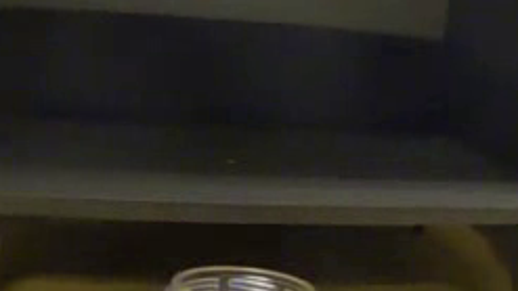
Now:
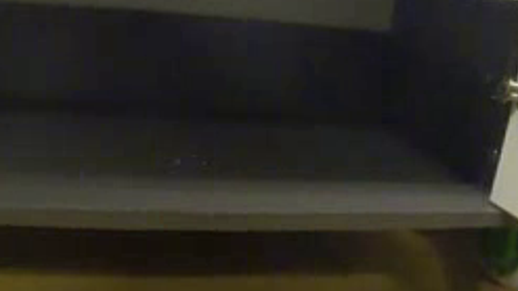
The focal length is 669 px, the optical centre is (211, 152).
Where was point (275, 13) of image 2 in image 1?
[327, 19]
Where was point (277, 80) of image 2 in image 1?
[331, 87]
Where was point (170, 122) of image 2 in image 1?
[223, 127]
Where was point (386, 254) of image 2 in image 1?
[449, 264]
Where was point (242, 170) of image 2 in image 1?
[298, 170]
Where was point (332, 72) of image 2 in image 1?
[386, 78]
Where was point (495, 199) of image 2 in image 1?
out of view
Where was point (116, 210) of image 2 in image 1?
[167, 205]
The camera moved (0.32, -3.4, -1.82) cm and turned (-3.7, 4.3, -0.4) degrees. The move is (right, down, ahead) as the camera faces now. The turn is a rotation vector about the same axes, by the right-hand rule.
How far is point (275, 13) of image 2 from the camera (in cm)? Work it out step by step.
Same point in image 1: (327, 19)
Lens distortion: too large to triangulate
Estimated depth ≈ 68.7 cm
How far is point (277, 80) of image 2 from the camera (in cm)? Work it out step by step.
Same point in image 1: (331, 87)
Lens distortion: too large to triangulate
Estimated depth ≈ 71.0 cm
